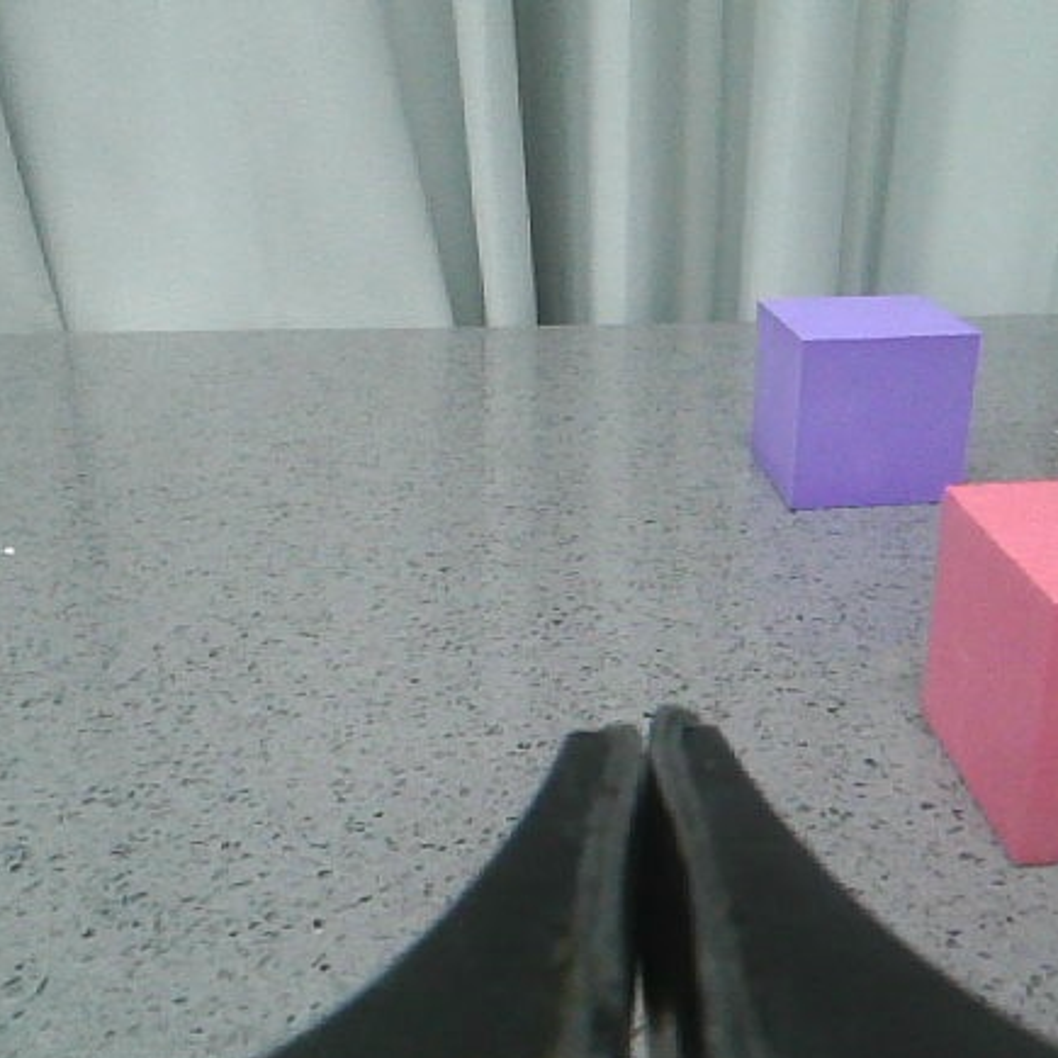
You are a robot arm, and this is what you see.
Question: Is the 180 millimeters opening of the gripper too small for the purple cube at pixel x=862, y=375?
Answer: No.

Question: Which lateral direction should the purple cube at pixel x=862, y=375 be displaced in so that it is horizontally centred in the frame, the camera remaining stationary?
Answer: Left.

